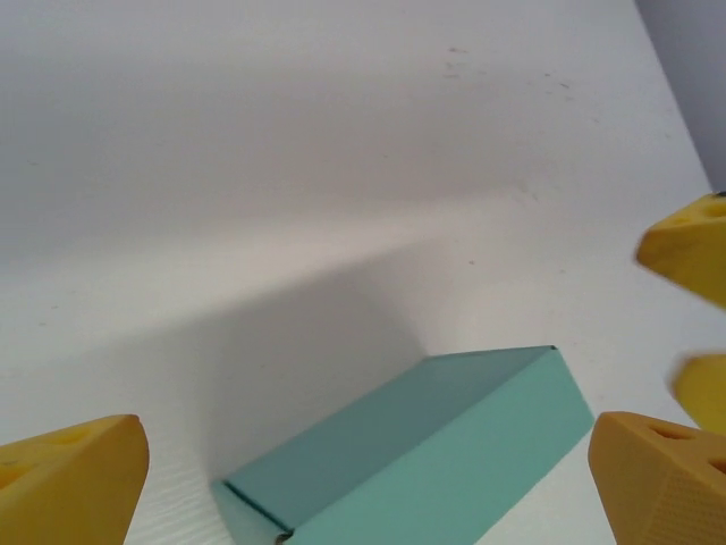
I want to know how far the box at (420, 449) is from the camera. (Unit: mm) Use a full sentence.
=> The box at (420, 449) lies at roughly 166 mm from the camera.
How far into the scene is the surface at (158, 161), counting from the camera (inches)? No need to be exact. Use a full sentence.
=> In camera coordinates, the surface at (158, 161) has a depth of 10 in.
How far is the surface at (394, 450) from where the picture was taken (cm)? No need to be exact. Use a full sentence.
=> The camera sees the surface at (394, 450) at a depth of 17 cm.
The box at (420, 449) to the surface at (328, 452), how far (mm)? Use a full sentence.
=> The surface at (328, 452) lies at a distance from the box at (420, 449) of about 50 mm.
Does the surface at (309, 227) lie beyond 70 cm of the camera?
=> No.
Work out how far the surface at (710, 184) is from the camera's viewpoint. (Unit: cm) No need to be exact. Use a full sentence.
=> The camera sees the surface at (710, 184) at a depth of 60 cm.
